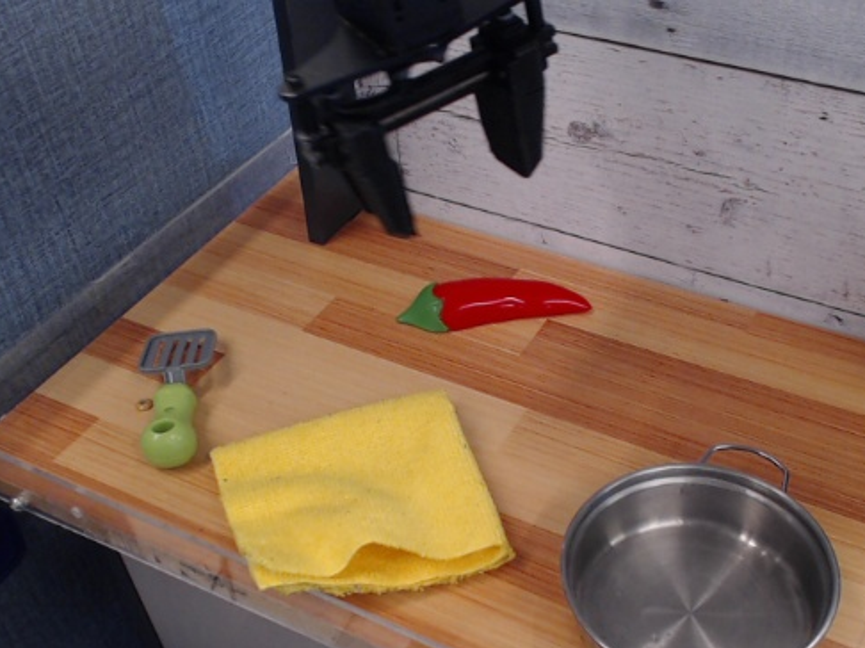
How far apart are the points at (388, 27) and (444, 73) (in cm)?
3.4
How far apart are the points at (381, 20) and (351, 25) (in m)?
0.031
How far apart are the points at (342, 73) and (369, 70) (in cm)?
0.9
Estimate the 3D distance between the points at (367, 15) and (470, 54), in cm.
4.4
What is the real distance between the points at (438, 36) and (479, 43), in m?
0.034
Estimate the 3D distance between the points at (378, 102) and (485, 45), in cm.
4.7
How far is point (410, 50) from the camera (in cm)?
35.5
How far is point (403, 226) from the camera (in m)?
0.391
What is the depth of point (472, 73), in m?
0.381
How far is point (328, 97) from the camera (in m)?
0.366
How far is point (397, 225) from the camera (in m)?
0.389
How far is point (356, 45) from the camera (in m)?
0.365
